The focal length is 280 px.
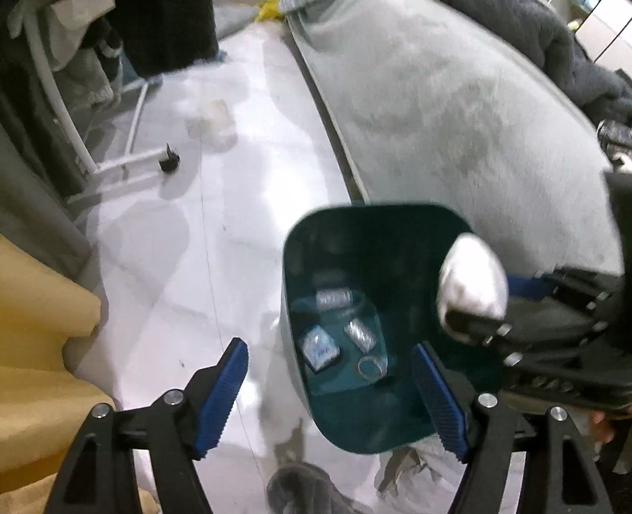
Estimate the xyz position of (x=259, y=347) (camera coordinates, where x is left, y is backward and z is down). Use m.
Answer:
(0.099, -0.453, 0.157)

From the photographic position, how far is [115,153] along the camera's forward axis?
0.540m

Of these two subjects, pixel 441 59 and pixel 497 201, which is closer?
pixel 497 201

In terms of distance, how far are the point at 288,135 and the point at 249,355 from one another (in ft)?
1.715

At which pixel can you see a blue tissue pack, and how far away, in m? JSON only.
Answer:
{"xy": [319, 347], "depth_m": 0.436}

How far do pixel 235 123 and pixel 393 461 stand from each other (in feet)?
2.844

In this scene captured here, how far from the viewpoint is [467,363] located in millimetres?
281

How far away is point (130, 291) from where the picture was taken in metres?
0.437

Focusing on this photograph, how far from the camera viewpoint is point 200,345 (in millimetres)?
433

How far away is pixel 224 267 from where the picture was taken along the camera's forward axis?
1.621 ft

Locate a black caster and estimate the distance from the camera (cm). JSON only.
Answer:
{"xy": [168, 161], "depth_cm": 51.9}

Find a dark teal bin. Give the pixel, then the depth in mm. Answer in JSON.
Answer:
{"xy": [401, 231], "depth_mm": 314}

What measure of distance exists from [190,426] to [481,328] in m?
0.151

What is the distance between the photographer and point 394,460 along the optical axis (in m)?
0.415

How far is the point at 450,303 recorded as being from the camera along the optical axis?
0.515 feet

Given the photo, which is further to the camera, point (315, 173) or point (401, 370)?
point (315, 173)

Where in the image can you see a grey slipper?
(306, 508)

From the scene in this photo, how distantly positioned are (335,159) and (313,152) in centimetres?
5.7

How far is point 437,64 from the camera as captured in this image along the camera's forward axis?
27.0 centimetres

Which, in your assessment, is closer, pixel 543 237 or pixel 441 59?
pixel 543 237

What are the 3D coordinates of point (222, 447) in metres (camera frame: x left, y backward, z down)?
(0.168, -0.373, 0.326)
